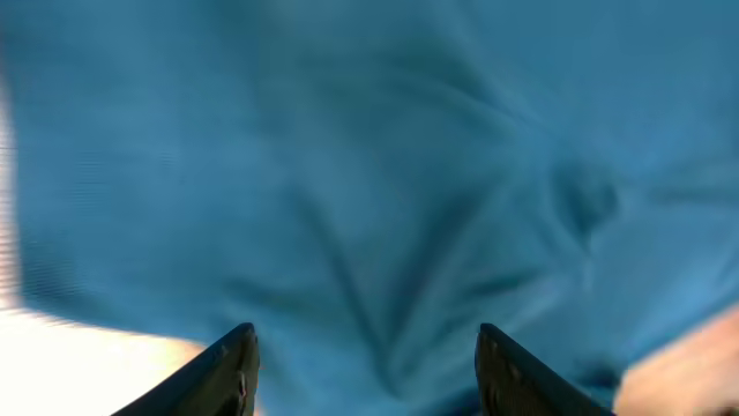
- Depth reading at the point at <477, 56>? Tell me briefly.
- 0.207 meters.
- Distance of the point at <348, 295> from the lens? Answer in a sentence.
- I'd say 0.209 meters.
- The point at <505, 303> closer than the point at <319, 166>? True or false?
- False.
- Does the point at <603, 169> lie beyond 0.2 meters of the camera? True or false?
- True.
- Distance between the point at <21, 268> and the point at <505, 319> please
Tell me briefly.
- Close to 0.270 meters.
